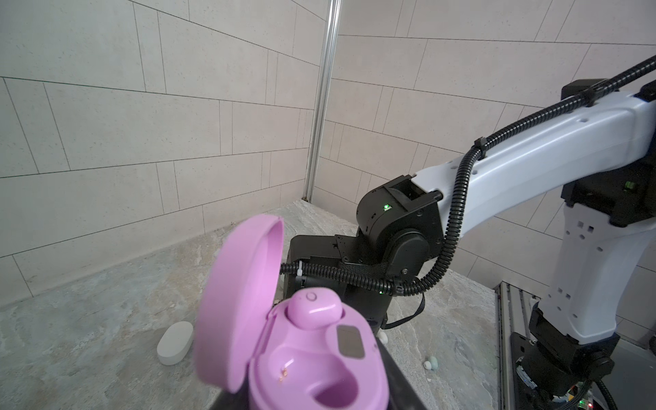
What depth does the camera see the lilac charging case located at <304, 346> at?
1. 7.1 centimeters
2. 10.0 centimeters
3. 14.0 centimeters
1. 7.1 centimeters
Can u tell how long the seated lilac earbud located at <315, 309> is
2.0 centimeters
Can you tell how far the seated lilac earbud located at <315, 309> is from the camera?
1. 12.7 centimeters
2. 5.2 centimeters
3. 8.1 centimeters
3. 8.1 centimeters
